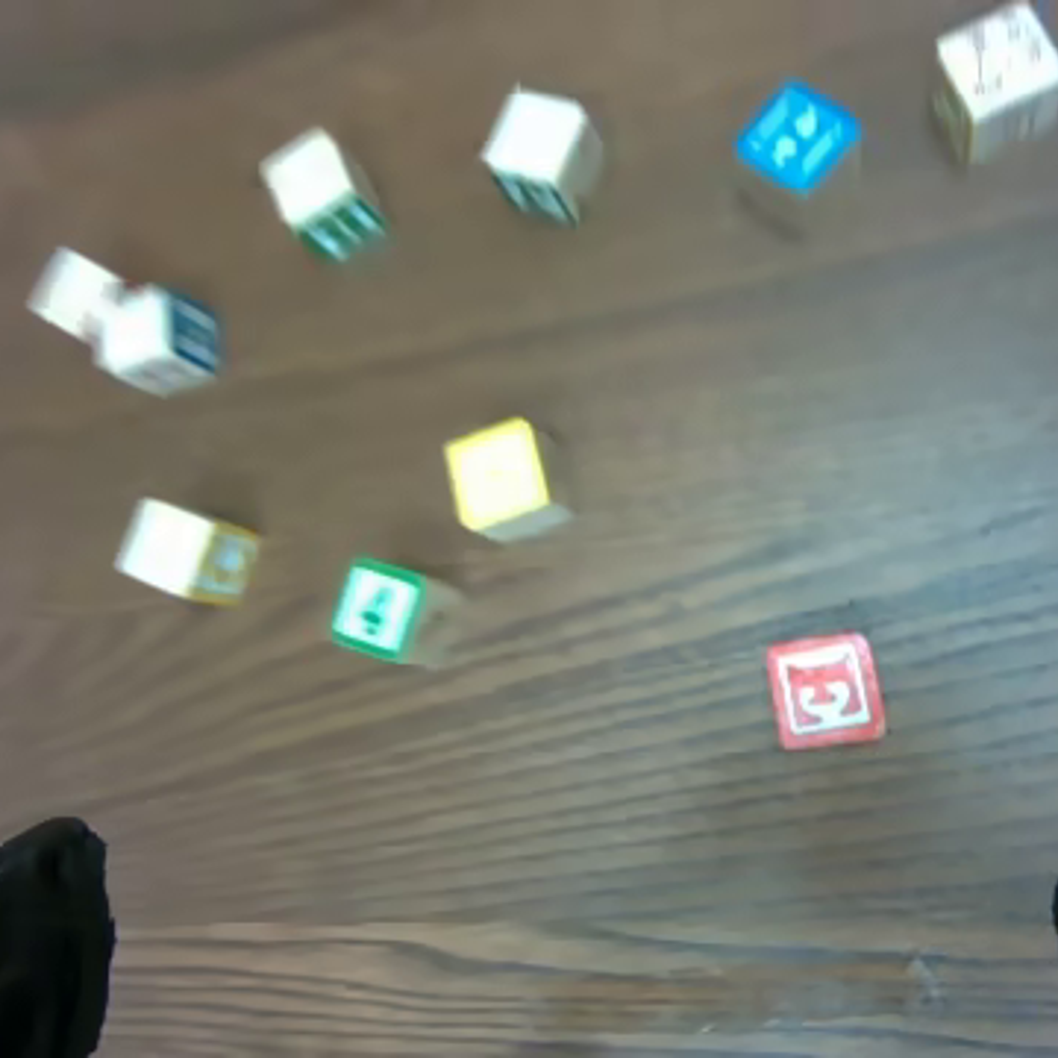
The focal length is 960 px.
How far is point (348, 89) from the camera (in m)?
0.406
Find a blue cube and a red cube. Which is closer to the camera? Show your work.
Blue cube: pixel (794, 133), depth ~ 31.0 cm
Red cube: pixel (827, 692), depth ~ 27.4 cm
Depths: 27.4 < 31.0
Closer: red cube
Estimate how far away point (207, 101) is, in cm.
42.7
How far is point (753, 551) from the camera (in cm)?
31.9
